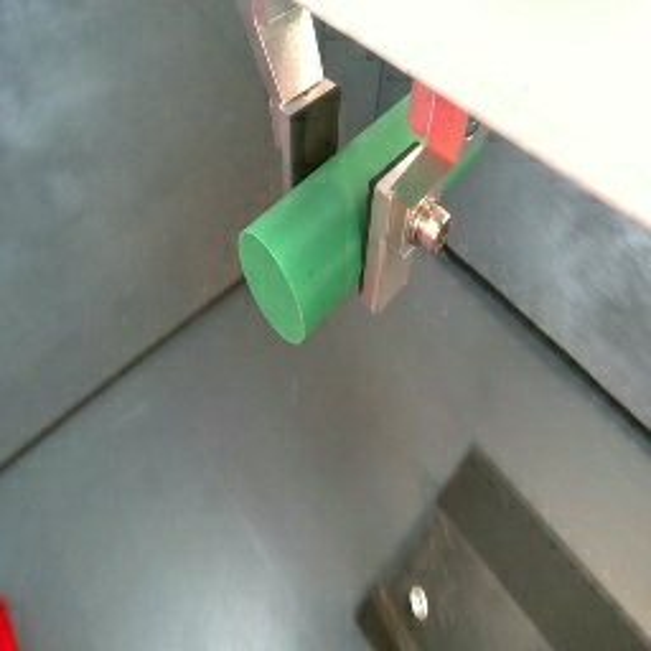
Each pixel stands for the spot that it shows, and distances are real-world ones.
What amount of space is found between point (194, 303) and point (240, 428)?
0.296ft

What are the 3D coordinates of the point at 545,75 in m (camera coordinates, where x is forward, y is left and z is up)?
(0.062, -0.036, 0.030)

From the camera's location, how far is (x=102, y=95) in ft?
0.93

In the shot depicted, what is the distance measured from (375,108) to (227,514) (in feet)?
1.04

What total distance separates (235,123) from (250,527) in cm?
23.9

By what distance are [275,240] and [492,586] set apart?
0.22 metres

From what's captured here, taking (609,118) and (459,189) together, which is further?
(459,189)

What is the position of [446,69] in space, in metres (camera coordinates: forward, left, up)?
(0.073, -0.024, 0.036)

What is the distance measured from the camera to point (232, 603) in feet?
0.79

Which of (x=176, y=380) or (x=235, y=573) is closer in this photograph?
(x=235, y=573)

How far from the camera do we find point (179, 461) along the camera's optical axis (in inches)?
11.06

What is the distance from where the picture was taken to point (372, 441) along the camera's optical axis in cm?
29.1

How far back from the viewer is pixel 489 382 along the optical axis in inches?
12.36

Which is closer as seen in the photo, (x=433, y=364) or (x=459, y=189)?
(x=433, y=364)

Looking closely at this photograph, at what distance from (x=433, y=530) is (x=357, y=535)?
0.05 m

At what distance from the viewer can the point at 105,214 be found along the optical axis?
0.952 ft

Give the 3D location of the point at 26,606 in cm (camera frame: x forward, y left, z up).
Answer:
(23.9, 17.6, -12.6)

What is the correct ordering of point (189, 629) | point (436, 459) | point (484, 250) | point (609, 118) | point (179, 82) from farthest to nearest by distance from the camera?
point (484, 250), point (179, 82), point (436, 459), point (189, 629), point (609, 118)

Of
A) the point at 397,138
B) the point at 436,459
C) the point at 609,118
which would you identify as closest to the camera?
the point at 609,118

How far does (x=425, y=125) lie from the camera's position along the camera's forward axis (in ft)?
0.32

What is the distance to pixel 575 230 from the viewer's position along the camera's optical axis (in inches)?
12.34

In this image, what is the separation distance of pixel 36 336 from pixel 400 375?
0.27 metres

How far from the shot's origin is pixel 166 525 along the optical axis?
261 mm
